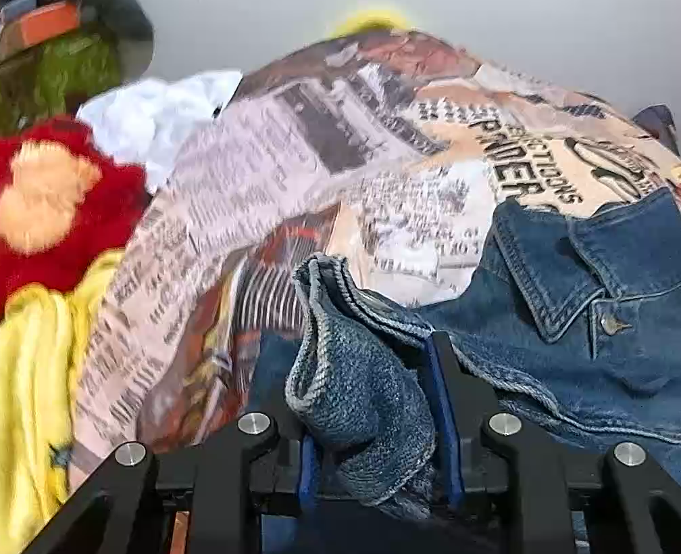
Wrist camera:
Depth-wise, the point at 369,436 or the point at 614,315: which comes first?
The point at 369,436.
the point at 399,397 or the point at 81,400 nearer to camera
The point at 399,397.
what is distance of the point at 180,482 to the camera
69 millimetres.
When you look at this photo, can you tell me which of the two, the point at 476,127 or the point at 377,215, is positioned farther away from the camera that took it?
The point at 476,127.
How far do you reckon the point at 476,127 is from the point at 180,482?
519 millimetres.
what is distance between the point at 377,215 and the point at 369,436
281 millimetres.
